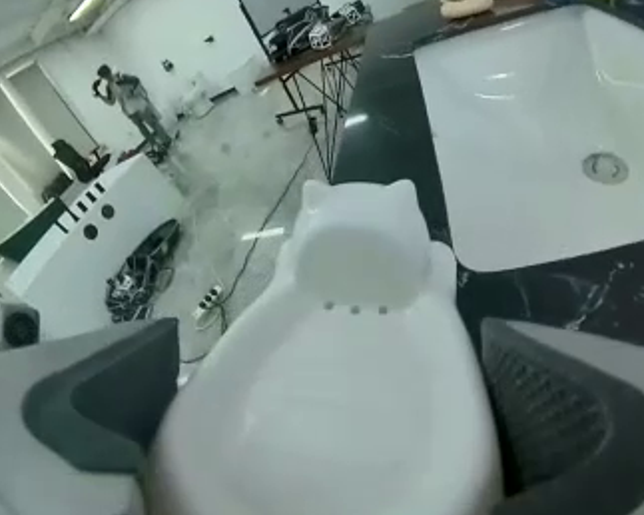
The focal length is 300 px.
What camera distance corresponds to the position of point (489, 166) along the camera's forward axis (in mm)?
193

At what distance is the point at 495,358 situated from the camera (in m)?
0.083

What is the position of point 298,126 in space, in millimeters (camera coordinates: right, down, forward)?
(-233, -1245, 2694)

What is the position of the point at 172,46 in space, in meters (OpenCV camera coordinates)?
(-2.666, -3.525, 4.044)

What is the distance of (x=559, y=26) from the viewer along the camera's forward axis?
27.4 centimetres

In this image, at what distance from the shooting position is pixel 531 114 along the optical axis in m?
0.205

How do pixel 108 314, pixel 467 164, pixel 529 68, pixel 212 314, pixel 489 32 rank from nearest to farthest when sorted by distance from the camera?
pixel 467 164 → pixel 529 68 → pixel 489 32 → pixel 212 314 → pixel 108 314

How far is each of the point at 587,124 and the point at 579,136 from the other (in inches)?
0.78

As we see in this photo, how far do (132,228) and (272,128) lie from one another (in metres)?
1.708

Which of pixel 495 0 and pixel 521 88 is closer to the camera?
pixel 521 88

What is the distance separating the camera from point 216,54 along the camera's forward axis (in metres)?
4.126

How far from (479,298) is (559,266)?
0.044 m

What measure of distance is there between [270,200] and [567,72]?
1996mm

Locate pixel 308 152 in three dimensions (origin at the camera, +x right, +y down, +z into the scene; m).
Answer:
(-0.111, -0.826, 2.287)

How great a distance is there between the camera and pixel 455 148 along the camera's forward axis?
21.9 centimetres

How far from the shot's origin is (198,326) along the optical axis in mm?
1614

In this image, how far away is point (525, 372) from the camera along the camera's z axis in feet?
0.230

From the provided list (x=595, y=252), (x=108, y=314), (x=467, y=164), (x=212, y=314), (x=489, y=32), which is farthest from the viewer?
(x=108, y=314)

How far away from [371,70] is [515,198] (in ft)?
1.074

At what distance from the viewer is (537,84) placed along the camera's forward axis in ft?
0.737

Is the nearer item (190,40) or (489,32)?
(489,32)

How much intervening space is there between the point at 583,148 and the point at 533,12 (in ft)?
1.249

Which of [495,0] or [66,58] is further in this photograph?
[66,58]
